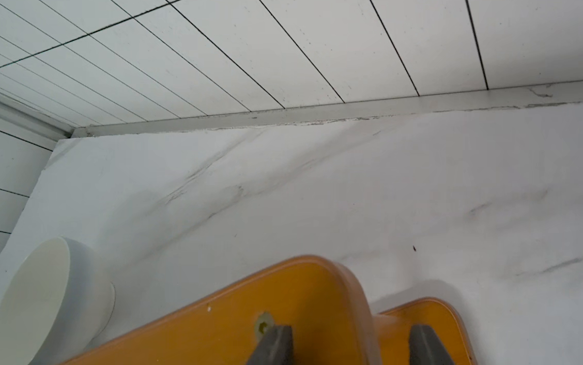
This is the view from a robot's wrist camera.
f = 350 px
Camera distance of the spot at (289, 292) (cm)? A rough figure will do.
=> roughly 11 cm
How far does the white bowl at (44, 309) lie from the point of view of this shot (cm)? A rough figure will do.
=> roughly 39 cm
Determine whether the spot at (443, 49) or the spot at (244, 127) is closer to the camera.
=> the spot at (443, 49)
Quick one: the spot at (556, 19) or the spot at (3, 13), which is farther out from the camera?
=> the spot at (3, 13)
